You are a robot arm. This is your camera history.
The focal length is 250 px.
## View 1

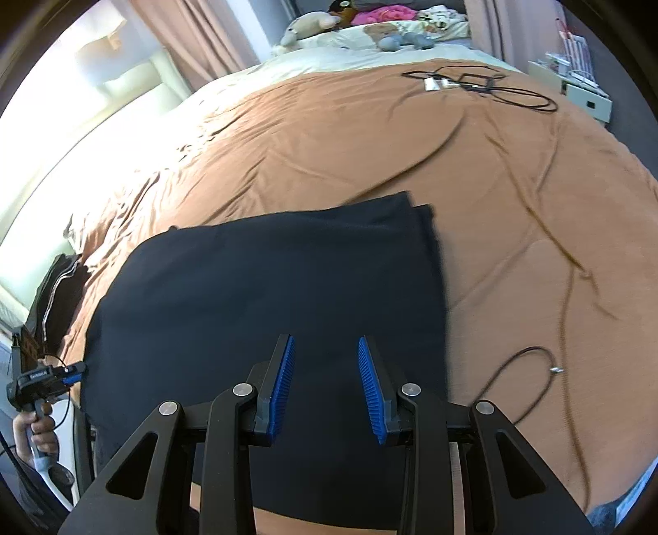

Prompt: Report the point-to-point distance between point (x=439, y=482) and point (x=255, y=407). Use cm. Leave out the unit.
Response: 5.8

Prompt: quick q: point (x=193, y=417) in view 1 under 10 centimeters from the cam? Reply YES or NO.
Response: YES

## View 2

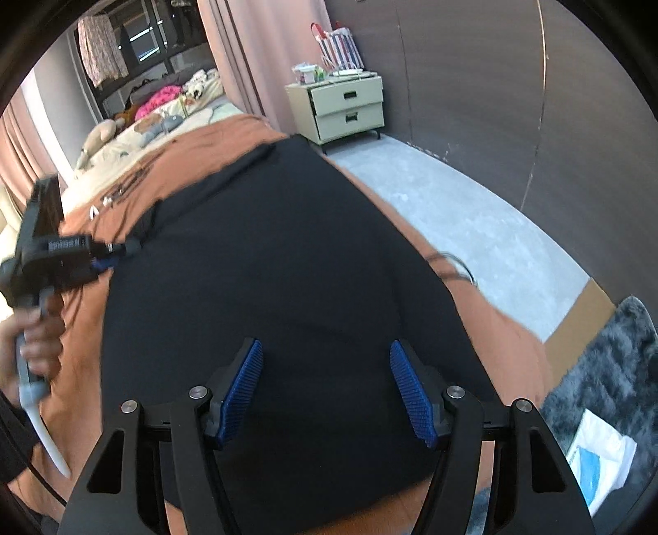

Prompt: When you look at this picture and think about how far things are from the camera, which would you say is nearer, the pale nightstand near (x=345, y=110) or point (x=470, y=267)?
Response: point (x=470, y=267)

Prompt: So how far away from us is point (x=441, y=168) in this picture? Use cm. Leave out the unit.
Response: 93.4

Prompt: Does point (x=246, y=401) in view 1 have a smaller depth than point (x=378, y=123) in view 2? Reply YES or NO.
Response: YES

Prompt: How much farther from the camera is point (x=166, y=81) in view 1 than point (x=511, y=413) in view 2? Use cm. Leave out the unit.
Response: 92.7

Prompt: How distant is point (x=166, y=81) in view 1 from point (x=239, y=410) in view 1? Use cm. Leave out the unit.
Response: 177.4

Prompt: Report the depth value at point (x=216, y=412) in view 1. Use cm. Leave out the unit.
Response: 6.4

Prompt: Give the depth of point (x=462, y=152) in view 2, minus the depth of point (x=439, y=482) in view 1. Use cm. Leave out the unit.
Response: 75.9

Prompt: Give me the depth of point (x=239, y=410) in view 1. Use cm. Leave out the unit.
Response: 6.8

